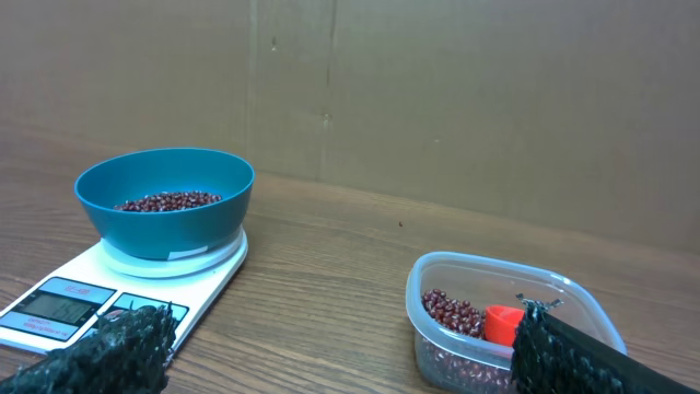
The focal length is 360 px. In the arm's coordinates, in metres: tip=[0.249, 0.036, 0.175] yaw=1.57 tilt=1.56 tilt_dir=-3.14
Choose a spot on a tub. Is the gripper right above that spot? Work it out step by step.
Tub: pixel (464, 366)
Spot straight below the gripper: below the picture
Gap right in the picture: about 0.099 m
Gap up in the picture: about 0.107 m
Picture right, in the arm's axes = (cos(yaw), sin(yaw)) = (cos(1.57), sin(1.57)) = (0.001, 1.000)
Picture up, in the arm's axes = (-sin(yaw), cos(yaw)) = (-1.000, 0.001)
Move = gap right * picture right + gap up * picture up = 0.099 * (0.001, 1.000) + 0.107 * (-1.000, 0.001) = (-0.107, 0.099) m
Target = tip + move = (0.249, 0.036) + (-0.107, 0.099) = (0.142, 0.135) m
Length of the move = sqrt((-0.107)^2 + 0.099^2) = 0.146 m
Lined up (within 0.02 m)? 0.146 >= 0.02, so no
